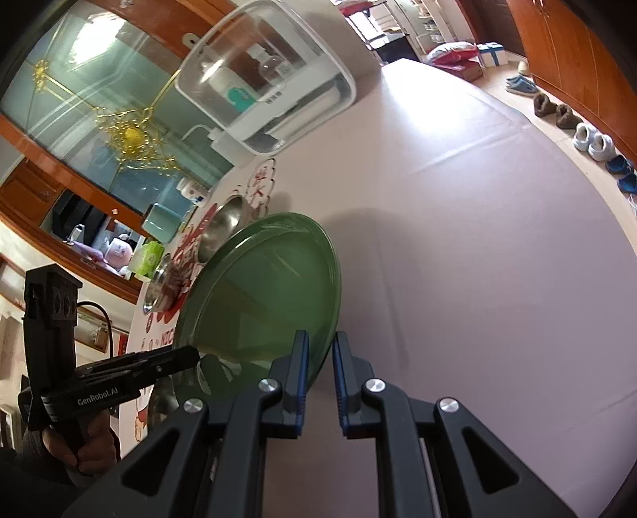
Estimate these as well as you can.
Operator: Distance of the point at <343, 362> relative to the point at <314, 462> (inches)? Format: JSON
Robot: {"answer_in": 5.2}
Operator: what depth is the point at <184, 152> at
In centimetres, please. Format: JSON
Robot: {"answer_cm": 59.8}
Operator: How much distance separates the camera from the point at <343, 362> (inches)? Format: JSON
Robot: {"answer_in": 3.7}
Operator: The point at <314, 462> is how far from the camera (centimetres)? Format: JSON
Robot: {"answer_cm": 15.4}
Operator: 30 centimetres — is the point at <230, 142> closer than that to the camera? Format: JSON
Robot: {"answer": false}
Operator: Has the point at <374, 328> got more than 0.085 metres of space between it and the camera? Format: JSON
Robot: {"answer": true}
